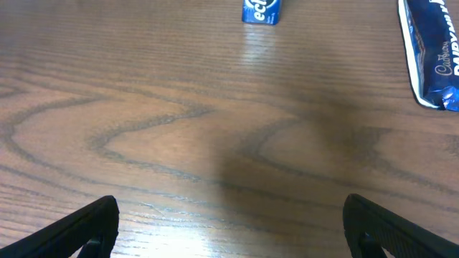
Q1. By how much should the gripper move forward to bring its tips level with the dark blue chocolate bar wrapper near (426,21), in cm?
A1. 16.5cm

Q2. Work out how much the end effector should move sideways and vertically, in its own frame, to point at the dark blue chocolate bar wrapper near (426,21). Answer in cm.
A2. 18.3cm right; 7.2cm up

